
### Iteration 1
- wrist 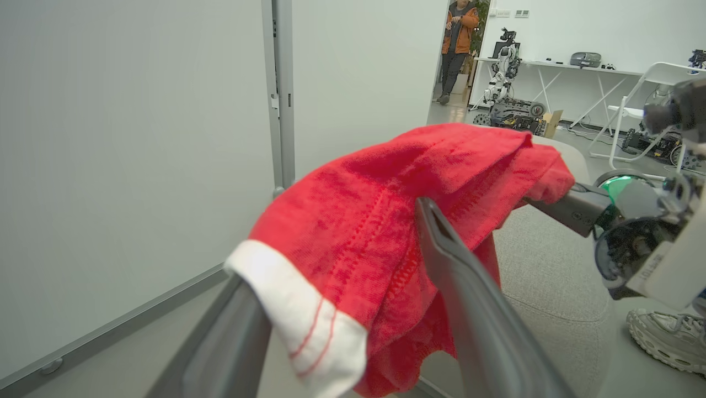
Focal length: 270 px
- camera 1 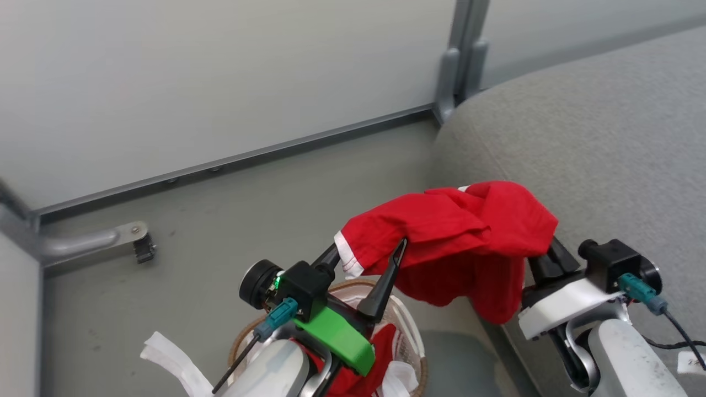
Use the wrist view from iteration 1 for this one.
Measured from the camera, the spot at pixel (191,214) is 25 in away.

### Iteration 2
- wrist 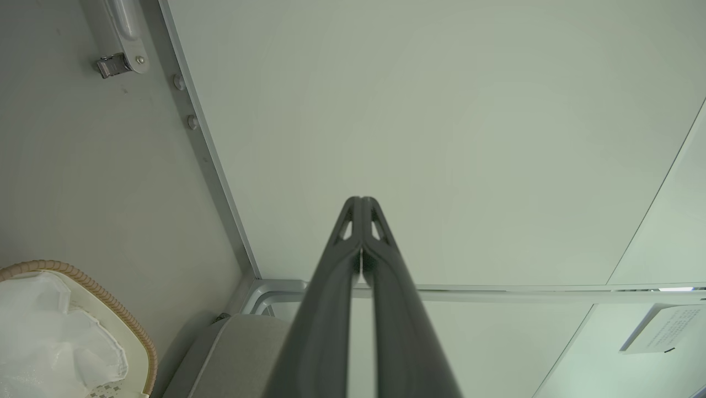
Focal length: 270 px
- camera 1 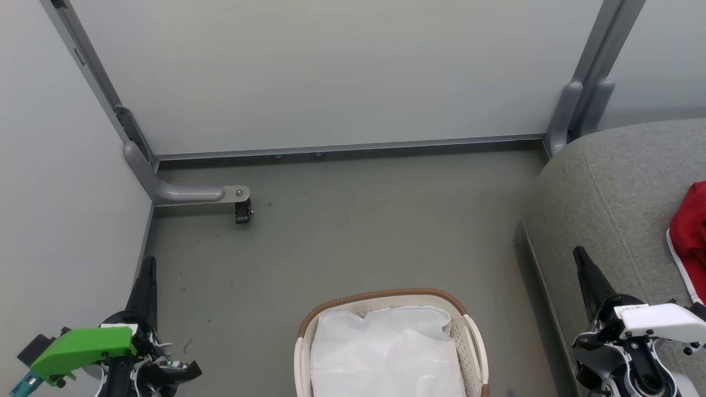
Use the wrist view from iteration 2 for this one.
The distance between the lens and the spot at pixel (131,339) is 15 in.
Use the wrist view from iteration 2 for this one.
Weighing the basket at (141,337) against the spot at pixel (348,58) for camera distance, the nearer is the basket at (141,337).
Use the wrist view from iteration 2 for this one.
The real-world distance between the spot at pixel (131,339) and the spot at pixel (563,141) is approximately 34 in.
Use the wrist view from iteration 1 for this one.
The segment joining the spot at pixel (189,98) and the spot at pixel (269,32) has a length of 9 in.
